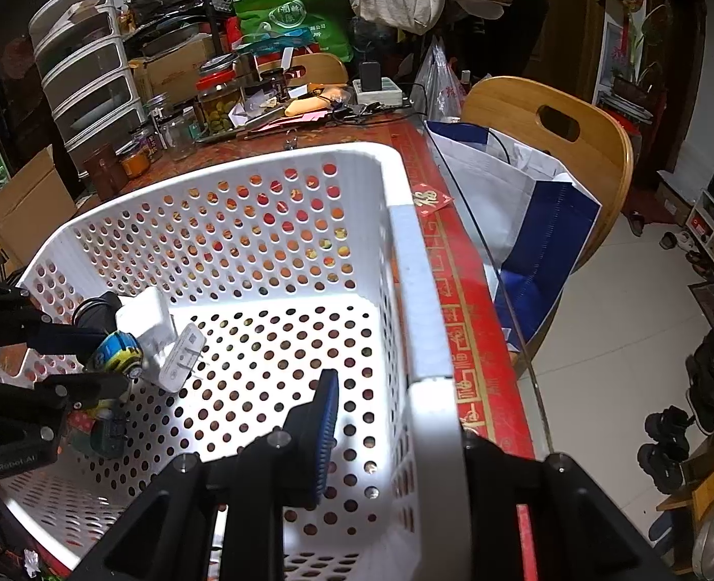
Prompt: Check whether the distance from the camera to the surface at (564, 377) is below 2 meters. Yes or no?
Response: yes

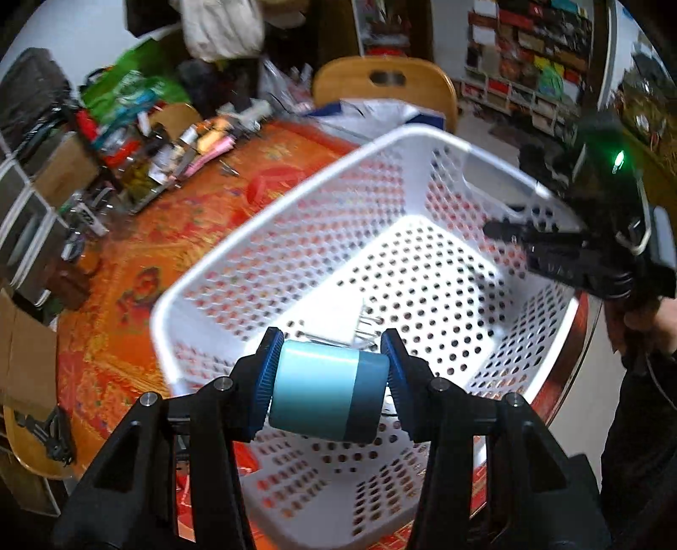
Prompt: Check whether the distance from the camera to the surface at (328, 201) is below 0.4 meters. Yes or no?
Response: yes

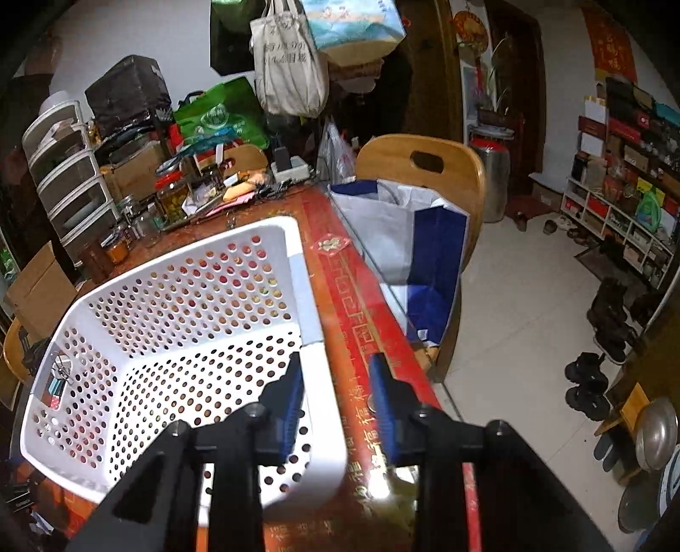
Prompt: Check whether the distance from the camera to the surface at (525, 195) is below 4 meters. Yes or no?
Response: yes

